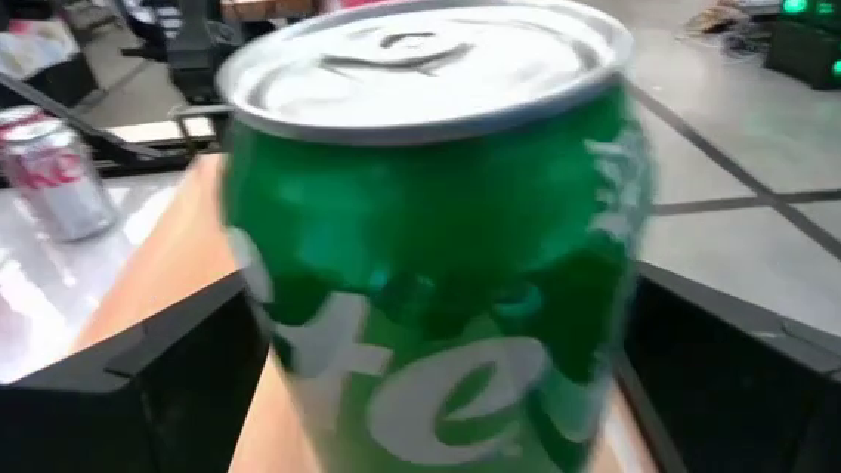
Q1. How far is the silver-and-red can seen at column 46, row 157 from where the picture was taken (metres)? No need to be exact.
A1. ~0.48 metres.

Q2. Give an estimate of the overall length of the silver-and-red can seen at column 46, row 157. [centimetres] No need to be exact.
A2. ~13 centimetres.

